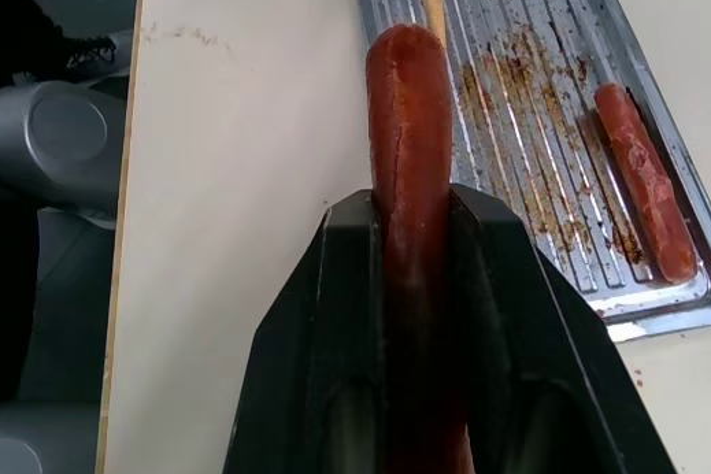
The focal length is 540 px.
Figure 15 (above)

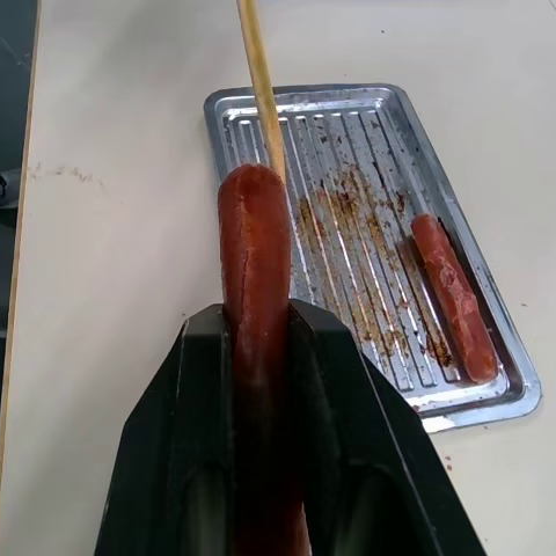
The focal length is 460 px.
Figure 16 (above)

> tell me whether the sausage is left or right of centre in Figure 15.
Right.
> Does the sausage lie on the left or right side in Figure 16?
Right.
